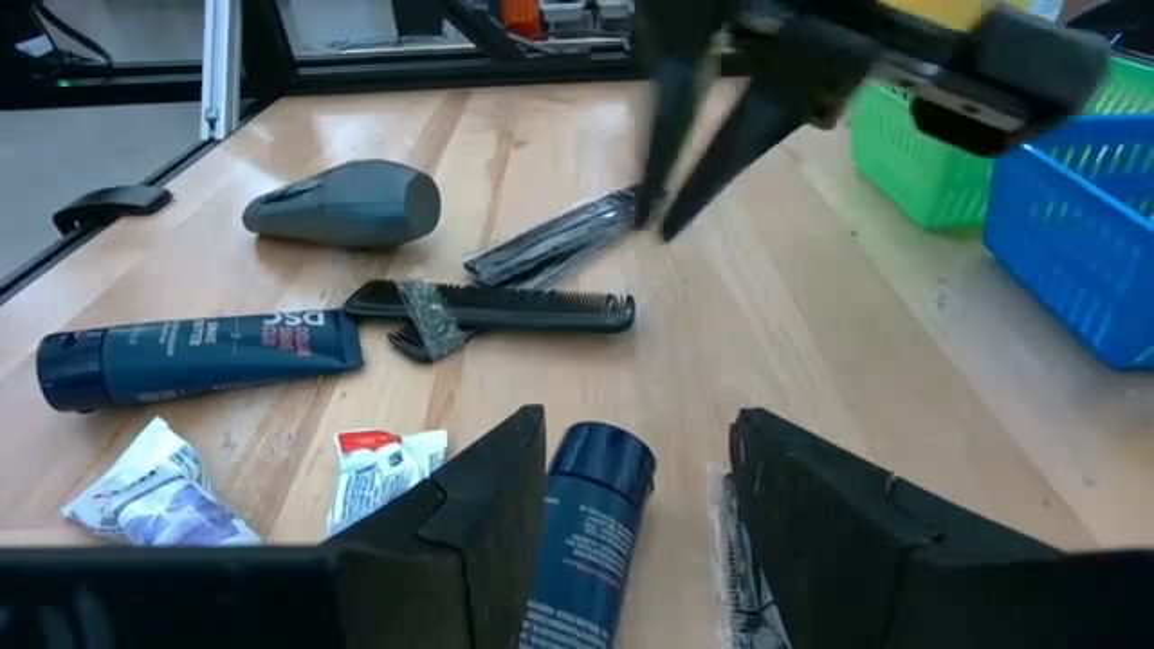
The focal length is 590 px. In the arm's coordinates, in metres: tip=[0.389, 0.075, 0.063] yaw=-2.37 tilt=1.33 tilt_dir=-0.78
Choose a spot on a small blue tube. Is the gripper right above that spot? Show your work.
Small blue tube: pixel (586, 520)
Going straight down, the gripper lands at: (642, 624)
Offset right in the image ≈ -0.011 m
Offset up in the image ≈ 0.011 m
Image right, in the arm's axes = (cos(yaw), sin(yaw)) = (cos(-2.37), sin(-2.37)) = (-0.717, -0.697)
Image up, in the arm's axes = (-sin(yaw), cos(yaw)) = (0.697, -0.717)
Move = offset right × image right + offset up × image up = -0.011 × (-0.717, -0.697) + 0.011 × (0.697, -0.717) = (0.016, 0.000) m
Goal = tip + move = (0.389, 0.075) + (0.016, 0.000) = (0.405, 0.075) m
Distance to move = √(0.016² + 0.000²) = 0.016 m
Lined up (within 0.02 m)? 0.016 < 0.02, so yes
